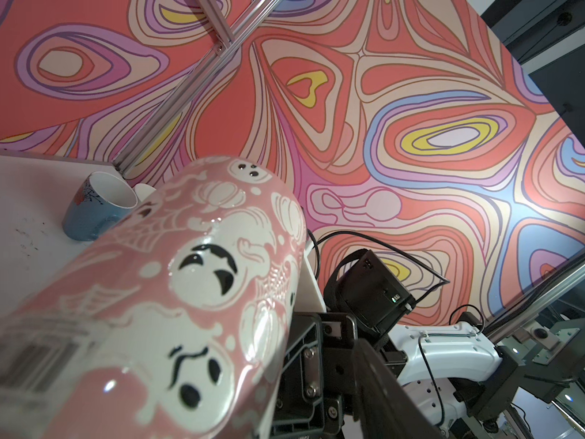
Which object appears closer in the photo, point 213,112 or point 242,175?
point 242,175

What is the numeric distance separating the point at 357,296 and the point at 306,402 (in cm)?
10.7

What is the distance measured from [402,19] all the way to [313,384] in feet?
2.549

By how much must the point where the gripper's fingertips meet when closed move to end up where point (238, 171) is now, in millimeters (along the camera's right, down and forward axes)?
(-23, -69, 13)

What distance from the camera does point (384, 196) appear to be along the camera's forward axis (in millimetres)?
666

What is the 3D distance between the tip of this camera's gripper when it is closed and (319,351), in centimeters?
8.3

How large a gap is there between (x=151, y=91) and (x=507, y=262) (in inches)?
40.30

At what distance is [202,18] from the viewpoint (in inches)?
22.19

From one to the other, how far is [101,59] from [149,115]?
198 mm

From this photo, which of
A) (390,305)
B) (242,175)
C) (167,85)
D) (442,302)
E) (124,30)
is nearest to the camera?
(242,175)

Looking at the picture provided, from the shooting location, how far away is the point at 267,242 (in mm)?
93

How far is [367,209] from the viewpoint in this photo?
675mm

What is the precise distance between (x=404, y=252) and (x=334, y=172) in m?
0.283

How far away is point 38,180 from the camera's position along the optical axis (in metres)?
0.450

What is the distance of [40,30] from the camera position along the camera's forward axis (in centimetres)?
37.3

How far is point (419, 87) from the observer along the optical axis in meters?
0.626

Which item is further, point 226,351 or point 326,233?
point 326,233

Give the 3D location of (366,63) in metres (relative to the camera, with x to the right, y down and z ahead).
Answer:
(0.193, -0.380, 0.634)

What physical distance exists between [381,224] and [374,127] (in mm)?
244

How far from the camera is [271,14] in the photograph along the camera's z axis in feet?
2.120

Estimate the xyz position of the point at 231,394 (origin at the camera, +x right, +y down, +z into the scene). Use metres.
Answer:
(-0.015, 0.041, 0.062)

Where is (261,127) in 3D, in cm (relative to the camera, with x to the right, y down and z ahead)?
(-8.6, -24.0, 68.0)

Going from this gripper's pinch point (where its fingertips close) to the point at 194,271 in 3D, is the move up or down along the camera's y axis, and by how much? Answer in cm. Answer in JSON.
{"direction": "up", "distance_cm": 3.6}

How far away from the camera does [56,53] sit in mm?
409

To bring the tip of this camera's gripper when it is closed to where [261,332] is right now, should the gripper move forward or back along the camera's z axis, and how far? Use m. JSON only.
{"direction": "back", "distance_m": 0.019}

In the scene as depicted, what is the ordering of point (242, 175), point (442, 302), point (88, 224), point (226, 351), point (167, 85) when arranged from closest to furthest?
point (226, 351) → point (242, 175) → point (88, 224) → point (167, 85) → point (442, 302)
